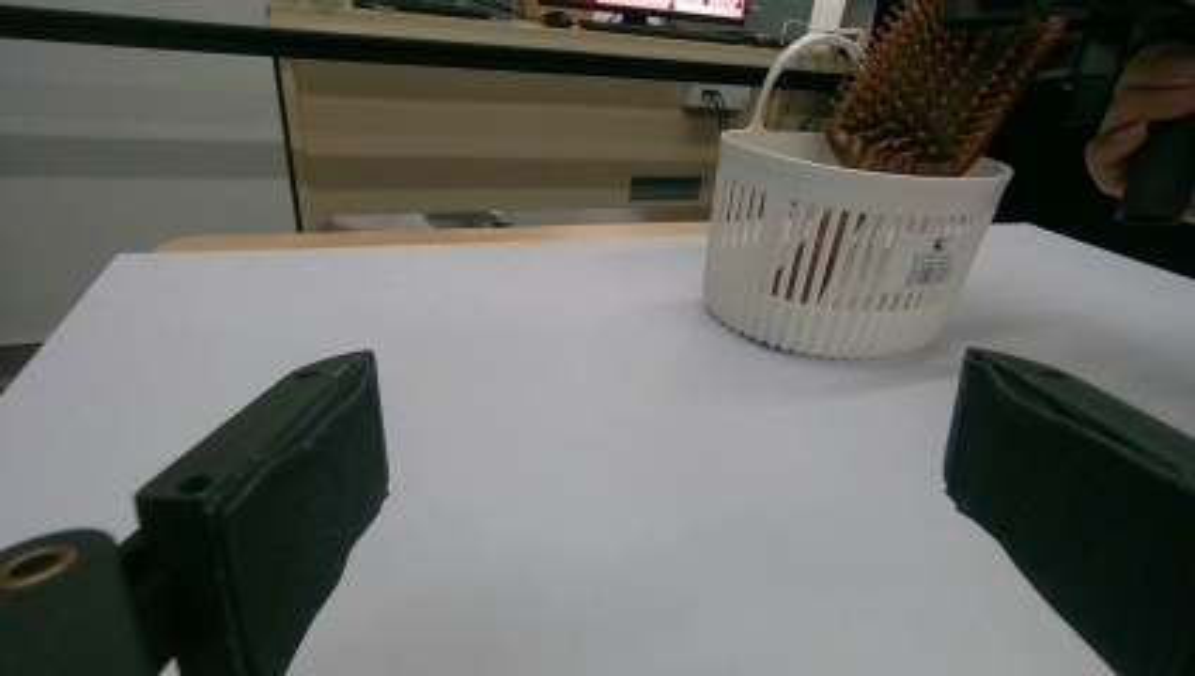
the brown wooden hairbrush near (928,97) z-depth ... 32.5 centimeters
